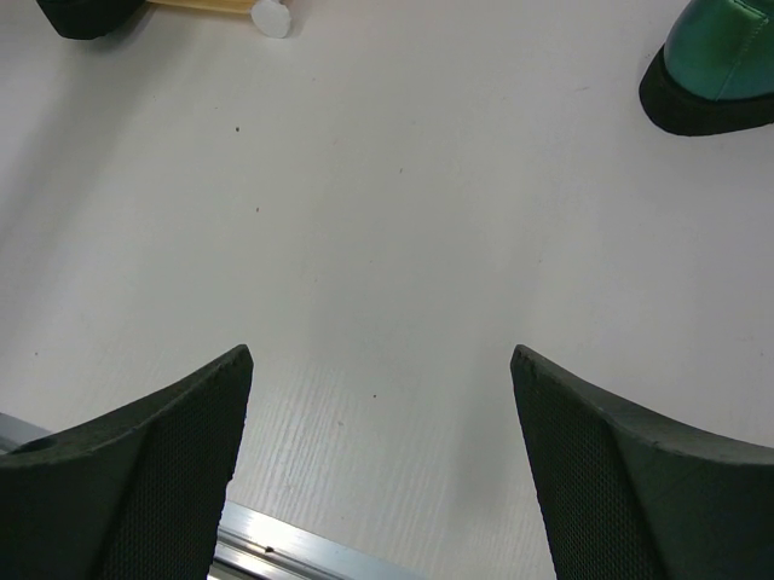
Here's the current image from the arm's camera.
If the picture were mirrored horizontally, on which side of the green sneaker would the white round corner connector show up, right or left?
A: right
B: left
A
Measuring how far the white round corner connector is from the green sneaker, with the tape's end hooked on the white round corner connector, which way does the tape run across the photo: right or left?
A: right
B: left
A
